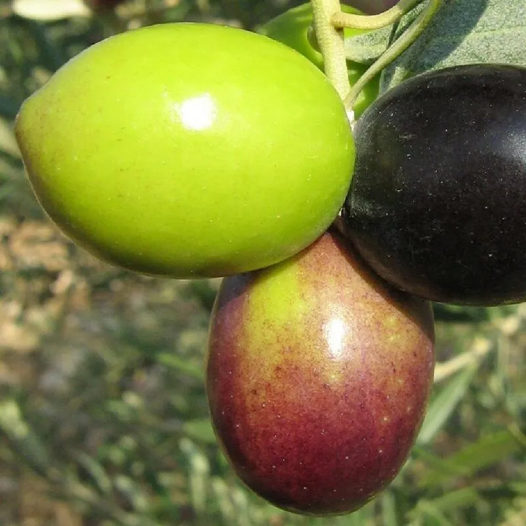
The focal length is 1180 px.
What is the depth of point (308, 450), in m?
0.097
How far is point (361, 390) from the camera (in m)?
0.096
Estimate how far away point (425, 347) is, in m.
0.100
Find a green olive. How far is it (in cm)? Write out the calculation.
Position in the image: (189, 149)
Edges: (18, 141), (352, 157)
Apparent span = √((352 - 18)² + (157 - 141)²) = 334 px
Physical span ≈ 2.5 cm
Depth = focal length · physical span / apparent span = 1180 · 2.5 / 334 = 8.8 cm
